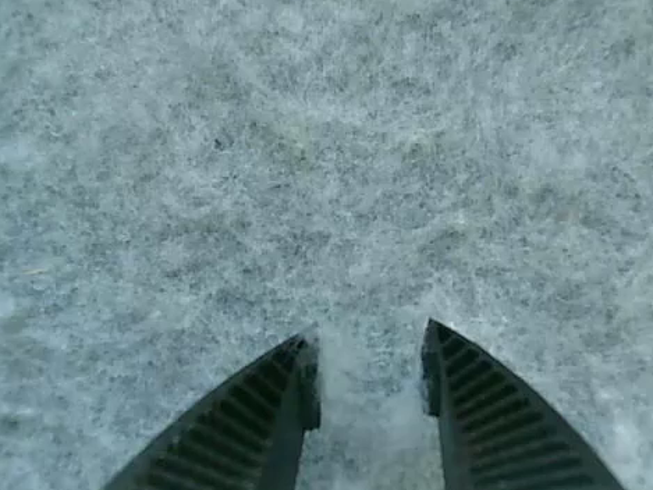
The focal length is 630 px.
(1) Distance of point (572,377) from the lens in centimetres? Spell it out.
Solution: twelve centimetres
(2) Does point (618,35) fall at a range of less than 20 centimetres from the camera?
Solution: yes
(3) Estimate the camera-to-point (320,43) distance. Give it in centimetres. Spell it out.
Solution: fourteen centimetres
